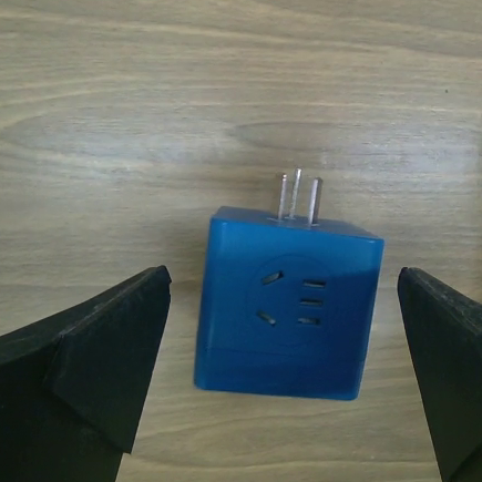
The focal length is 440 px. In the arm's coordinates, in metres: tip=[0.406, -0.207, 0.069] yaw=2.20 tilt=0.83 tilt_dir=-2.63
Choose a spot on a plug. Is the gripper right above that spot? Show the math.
Plug: pixel (289, 286)
Spot straight below the gripper: (284, 276)
Error right in the image ≈ 0.000 m
Error up in the image ≈ -0.001 m
Image right, in the arm's axes = (cos(yaw), sin(yaw)) = (cos(2.20), sin(2.20)) = (-0.589, 0.808)
Image up, in the arm's axes = (-sin(yaw), cos(yaw)) = (-0.808, -0.589)
Move = error right * image right + error up * image up = 0.000 * (-0.589, 0.808) + (-0.001) * (-0.808, -0.589) = (0.001, 0.001) m
Target = tip + move = (0.406, -0.207) + (0.001, 0.001) = (0.407, -0.206) m
Length of the move = sqrt(0.001^2 + 0.001^2) = 0.001 m
Lined up (within 0.02 m)? 0.001 < 0.02, so yes
